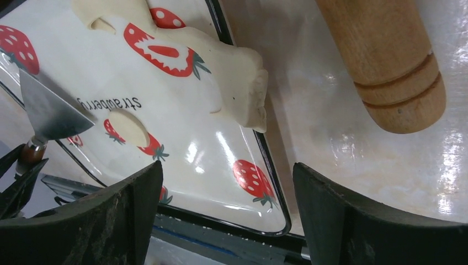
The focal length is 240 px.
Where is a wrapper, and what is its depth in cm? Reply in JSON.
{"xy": [128, 126], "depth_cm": 25.0}
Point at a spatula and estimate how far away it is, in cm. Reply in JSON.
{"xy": [50, 107], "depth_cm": 29.4}
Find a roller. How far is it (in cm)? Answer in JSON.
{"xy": [386, 61], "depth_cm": 8.4}
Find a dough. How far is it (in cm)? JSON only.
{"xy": [231, 74], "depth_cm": 12.2}
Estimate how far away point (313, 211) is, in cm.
11.2
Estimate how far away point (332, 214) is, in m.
0.092
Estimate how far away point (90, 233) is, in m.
0.071
